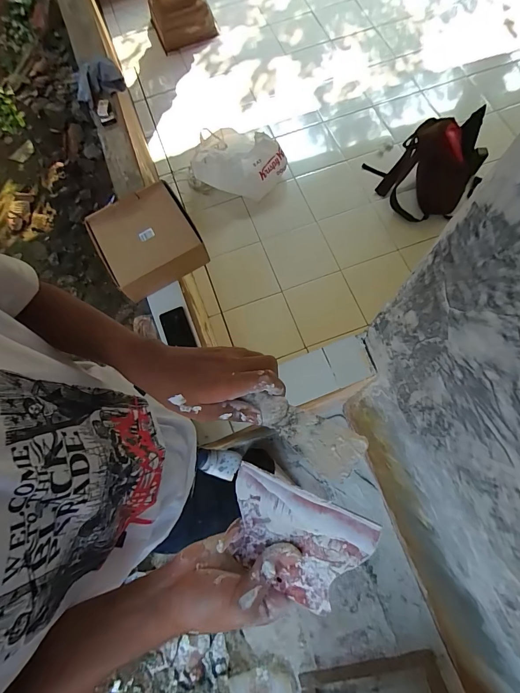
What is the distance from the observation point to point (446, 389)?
2.050 ft

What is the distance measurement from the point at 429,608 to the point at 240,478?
1360mm

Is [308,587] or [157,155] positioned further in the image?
[157,155]

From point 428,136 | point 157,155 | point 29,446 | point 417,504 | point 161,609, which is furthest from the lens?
point 157,155

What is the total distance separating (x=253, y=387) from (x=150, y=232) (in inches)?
31.65

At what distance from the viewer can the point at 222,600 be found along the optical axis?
0.903ft

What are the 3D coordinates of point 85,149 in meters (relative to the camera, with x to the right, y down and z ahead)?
(-1.080, -1.222, 2.114)

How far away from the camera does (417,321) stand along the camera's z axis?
2.104 ft

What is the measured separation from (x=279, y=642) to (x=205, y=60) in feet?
10.151

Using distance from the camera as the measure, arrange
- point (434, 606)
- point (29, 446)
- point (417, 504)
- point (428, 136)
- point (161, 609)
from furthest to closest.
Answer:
point (428, 136), point (434, 606), point (417, 504), point (161, 609), point (29, 446)

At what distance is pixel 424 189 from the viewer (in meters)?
1.570

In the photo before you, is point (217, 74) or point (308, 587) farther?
point (217, 74)

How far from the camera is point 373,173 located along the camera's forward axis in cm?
177.5

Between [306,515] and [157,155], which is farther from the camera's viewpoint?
[157,155]

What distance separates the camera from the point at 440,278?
0.537m

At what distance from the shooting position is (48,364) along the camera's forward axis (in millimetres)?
330

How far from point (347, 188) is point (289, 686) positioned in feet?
7.020

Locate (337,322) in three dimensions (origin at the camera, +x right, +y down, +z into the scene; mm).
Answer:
(355, -107, 1555)

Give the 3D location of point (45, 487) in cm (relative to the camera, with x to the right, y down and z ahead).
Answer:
(-16.6, 10.9, 26.4)

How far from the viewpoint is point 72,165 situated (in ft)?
7.030

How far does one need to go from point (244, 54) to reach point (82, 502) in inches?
111.44

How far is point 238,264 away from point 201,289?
22.3 cm

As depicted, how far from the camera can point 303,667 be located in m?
1.211
